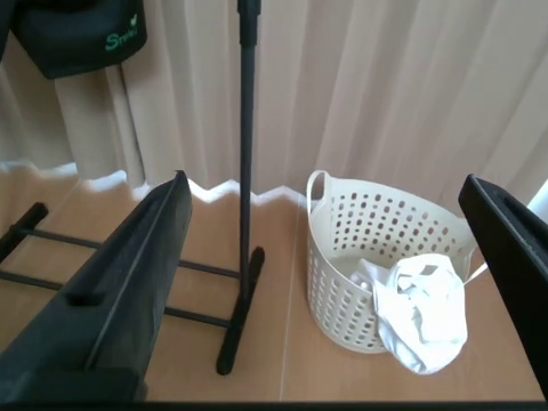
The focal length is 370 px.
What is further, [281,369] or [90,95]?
[90,95]

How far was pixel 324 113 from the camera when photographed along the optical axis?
4.019 ft

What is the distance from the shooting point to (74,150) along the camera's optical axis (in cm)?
141.6

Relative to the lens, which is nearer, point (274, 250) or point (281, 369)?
point (281, 369)

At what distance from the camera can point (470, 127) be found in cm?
117.6

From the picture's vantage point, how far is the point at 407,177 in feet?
4.474

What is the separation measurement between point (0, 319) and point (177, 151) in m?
0.748

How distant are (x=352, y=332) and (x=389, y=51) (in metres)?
0.803

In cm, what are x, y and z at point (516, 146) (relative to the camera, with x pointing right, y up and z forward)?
(83.3, 20.2, 119.9)

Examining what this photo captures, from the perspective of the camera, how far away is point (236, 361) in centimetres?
99.4

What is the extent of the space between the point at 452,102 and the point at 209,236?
0.932 metres

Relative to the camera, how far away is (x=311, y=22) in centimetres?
103.9

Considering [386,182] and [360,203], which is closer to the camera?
[360,203]

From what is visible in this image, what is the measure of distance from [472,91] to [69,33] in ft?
3.533

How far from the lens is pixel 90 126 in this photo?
54.08 inches

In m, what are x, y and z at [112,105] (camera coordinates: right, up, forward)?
(-0.544, 0.338, 1.279)

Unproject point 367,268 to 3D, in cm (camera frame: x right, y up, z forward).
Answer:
(22.7, -15.4, 87.8)

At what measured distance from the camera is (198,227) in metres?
1.360

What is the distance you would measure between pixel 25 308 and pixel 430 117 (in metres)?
1.349

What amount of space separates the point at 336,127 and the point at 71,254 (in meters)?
0.970

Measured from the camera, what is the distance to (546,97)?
3.493 feet
